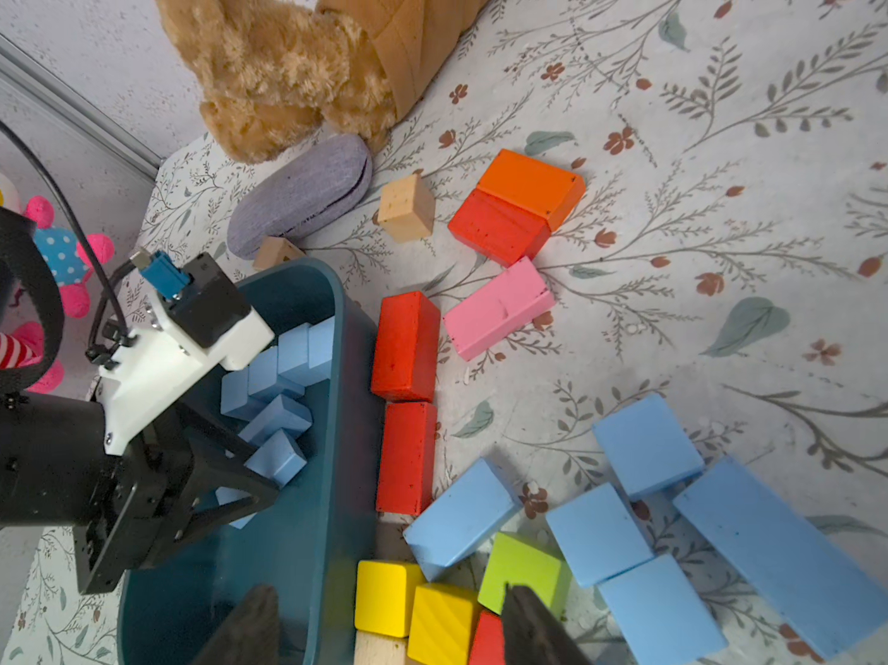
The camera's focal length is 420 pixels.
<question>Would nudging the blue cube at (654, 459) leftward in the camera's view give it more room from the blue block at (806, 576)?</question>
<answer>yes</answer>
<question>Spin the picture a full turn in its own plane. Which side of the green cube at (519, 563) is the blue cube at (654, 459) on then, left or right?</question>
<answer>right</answer>
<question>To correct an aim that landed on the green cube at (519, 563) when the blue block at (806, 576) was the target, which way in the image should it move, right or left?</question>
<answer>right</answer>
